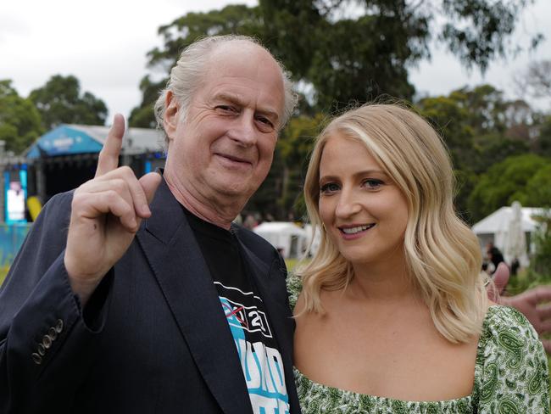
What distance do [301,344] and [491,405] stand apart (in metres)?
0.75

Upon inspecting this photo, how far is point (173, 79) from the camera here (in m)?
2.52

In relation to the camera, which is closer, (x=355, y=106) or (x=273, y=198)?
(x=355, y=106)

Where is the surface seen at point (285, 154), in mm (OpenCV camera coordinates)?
(472, -2524, 31500)

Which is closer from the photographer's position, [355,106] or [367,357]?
[367,357]

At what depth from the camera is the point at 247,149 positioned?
2.38 metres

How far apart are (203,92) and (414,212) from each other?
3.01 ft

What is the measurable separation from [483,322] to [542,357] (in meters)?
0.22

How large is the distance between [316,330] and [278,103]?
0.91 meters

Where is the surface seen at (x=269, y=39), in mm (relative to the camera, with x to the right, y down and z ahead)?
(-74, -2250, 8742)

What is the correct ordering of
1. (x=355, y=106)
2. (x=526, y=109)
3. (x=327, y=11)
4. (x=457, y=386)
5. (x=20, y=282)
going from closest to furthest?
(x=20, y=282), (x=457, y=386), (x=355, y=106), (x=327, y=11), (x=526, y=109)

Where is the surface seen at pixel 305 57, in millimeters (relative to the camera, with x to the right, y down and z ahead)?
(418, -2077, 9031)

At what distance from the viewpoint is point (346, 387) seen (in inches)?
93.6

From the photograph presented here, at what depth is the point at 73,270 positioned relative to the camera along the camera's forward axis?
1.46 meters

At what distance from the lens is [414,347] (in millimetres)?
2410

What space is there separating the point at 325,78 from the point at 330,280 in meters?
6.38

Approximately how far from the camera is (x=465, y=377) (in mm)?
2277

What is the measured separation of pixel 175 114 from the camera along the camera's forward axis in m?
2.50

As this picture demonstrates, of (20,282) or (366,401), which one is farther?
(366,401)

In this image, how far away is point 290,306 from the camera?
9.02 feet

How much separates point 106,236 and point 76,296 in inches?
5.8

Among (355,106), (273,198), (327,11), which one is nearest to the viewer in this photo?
(355,106)

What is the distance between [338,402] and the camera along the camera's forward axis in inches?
91.8
